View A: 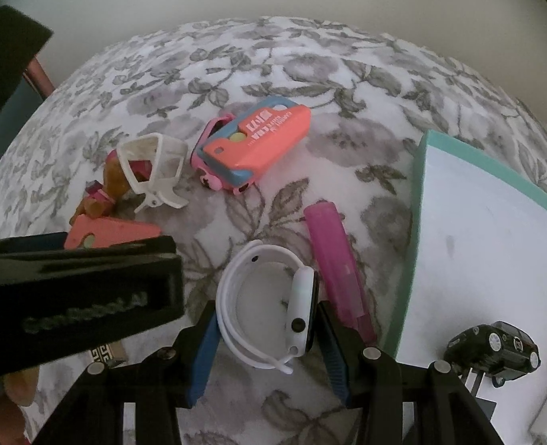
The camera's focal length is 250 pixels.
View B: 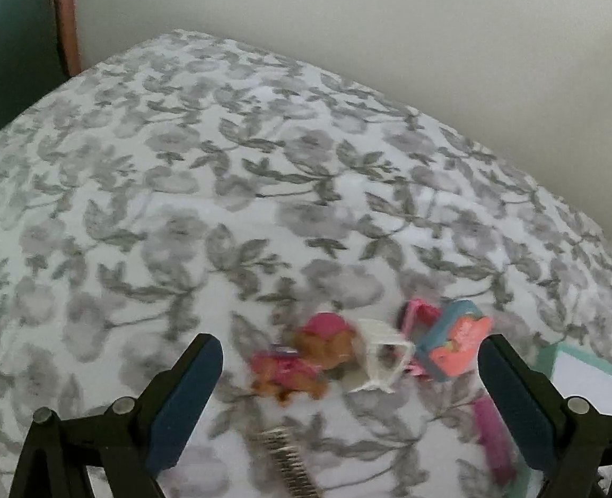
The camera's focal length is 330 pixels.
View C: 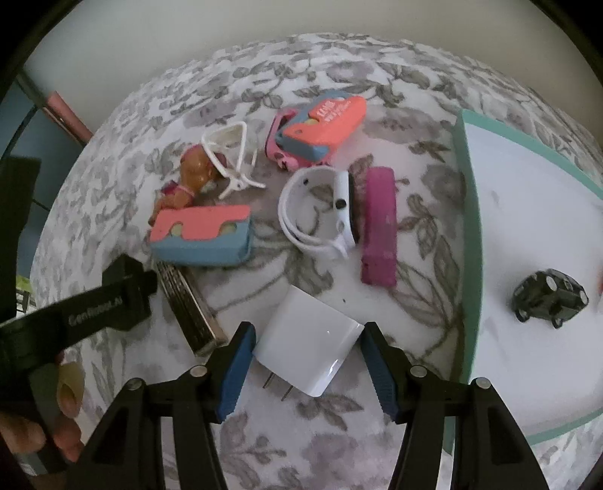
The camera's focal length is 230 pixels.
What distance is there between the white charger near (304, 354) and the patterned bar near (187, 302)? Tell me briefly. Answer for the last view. ~8.5 cm
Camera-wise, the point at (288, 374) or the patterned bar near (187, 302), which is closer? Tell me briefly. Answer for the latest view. That's the point at (288, 374).
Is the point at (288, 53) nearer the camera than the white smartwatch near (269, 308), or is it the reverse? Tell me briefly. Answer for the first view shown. Looks like the white smartwatch near (269, 308).
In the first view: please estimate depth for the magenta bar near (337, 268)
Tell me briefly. The depth is 13.2 cm.
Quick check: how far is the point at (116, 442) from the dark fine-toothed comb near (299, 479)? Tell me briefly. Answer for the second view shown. 17.1 cm or so.
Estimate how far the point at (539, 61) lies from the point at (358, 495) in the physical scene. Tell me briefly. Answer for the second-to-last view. Somewhere around 56.5 cm.
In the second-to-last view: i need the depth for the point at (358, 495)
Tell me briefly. It's about 18.5 cm away.
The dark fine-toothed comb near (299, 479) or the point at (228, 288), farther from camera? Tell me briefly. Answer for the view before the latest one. The point at (228, 288) lies farther out.
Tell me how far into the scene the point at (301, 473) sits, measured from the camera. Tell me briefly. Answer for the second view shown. 18.4 cm.
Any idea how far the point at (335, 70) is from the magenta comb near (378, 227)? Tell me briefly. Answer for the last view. About 22.4 cm, straight-line.
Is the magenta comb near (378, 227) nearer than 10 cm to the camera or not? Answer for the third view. No.
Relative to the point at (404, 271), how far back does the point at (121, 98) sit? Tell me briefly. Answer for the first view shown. About 14.2 cm.
